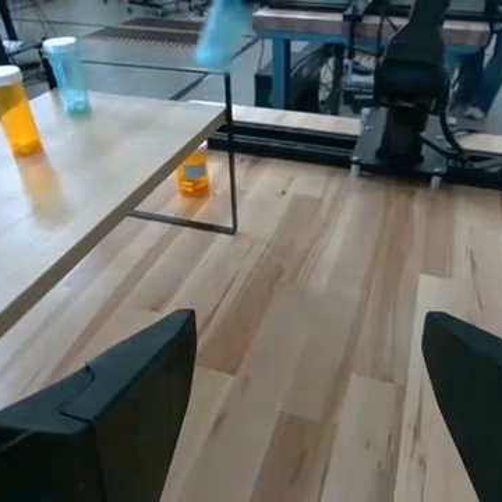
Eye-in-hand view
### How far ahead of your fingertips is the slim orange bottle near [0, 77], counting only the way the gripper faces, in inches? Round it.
9 inches

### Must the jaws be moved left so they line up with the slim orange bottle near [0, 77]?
yes

